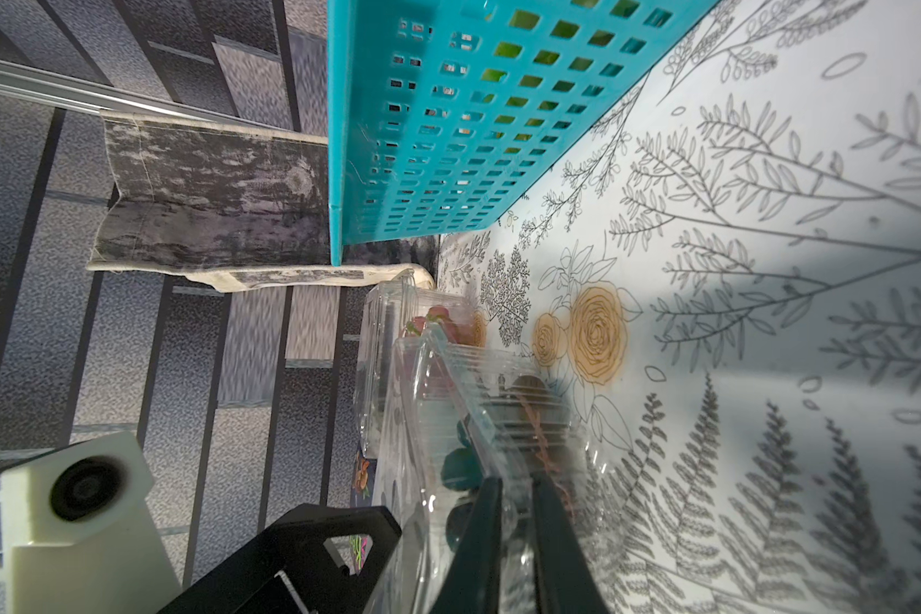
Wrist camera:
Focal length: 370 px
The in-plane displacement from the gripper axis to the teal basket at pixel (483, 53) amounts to 1.0 cm to the left and 9.7 cm up.
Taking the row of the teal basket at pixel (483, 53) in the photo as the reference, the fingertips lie below it.
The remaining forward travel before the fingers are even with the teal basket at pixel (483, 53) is 6.5 cm.
